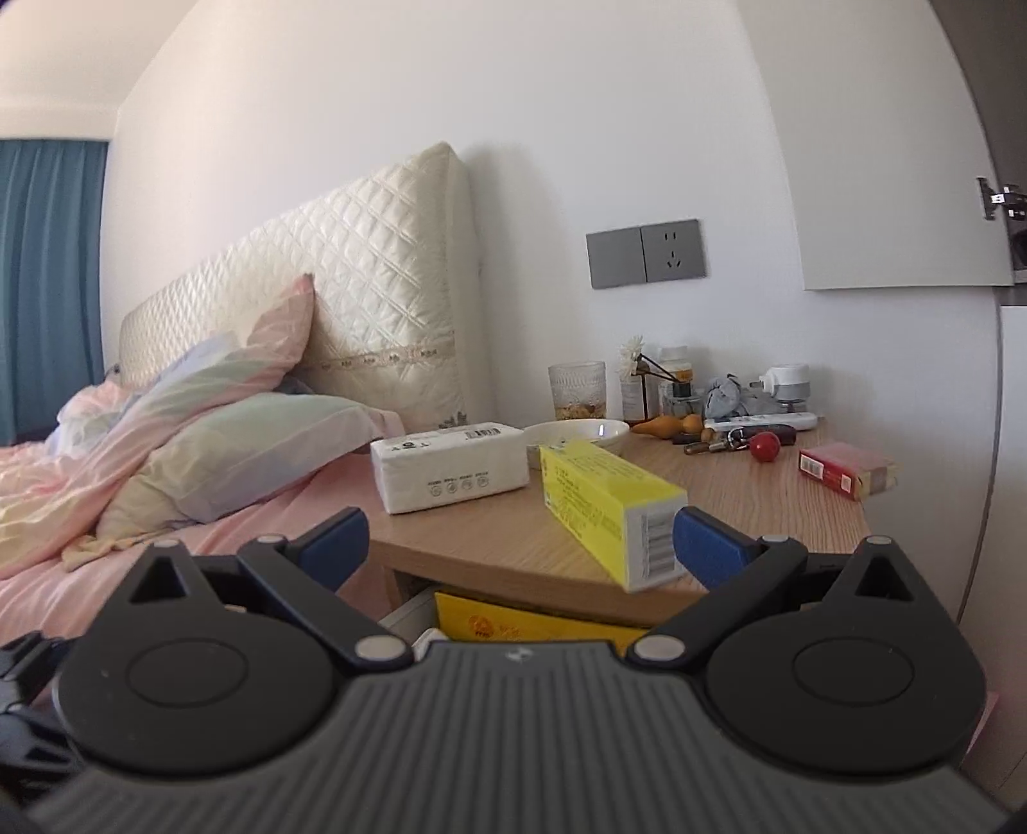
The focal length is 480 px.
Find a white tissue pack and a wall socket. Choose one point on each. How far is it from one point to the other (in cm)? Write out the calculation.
White tissue pack: at (450, 466), depth ≈ 40.3 cm
Wall socket: at (646, 254), depth ≈ 64.4 cm
Gap in the image plane ≈ 35.4 cm
Depth gap = 64.4 − 40.3 = 24.1 cm
Straight-line distance = √(gap in the image plane² + depth gap²) = √(35.4² + 24.1²) = 42.8 cm
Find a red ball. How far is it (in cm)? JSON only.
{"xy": [766, 448], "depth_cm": 40.7}
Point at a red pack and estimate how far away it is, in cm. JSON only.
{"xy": [841, 472], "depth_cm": 30.2}
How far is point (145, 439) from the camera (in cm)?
44.9
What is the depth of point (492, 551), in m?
0.312
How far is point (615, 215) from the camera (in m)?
0.655
